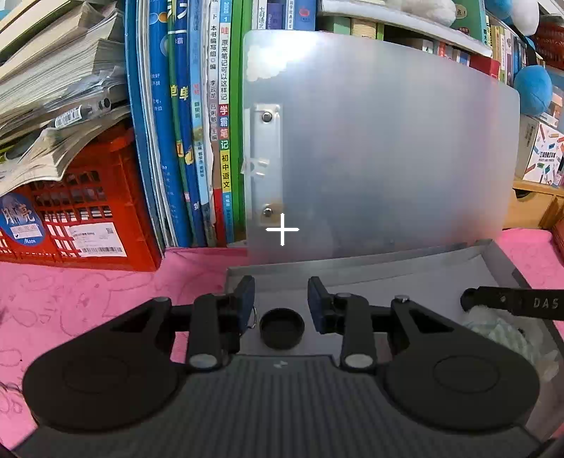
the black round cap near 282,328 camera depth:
187mm
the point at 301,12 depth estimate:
169mm
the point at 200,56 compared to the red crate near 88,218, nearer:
the point at 200,56
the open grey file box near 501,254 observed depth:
225mm
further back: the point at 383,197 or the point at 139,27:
the point at 383,197
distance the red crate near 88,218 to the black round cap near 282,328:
205mm
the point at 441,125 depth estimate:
205mm
